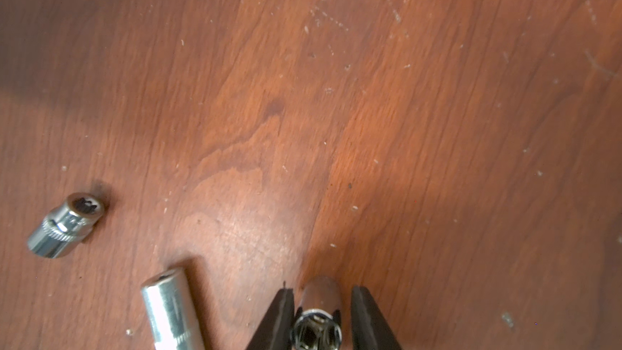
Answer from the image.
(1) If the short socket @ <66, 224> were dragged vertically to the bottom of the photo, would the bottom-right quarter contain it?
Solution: No.
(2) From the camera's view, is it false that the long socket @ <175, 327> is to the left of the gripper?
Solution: No.
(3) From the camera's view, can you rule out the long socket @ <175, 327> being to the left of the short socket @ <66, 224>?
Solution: Yes.
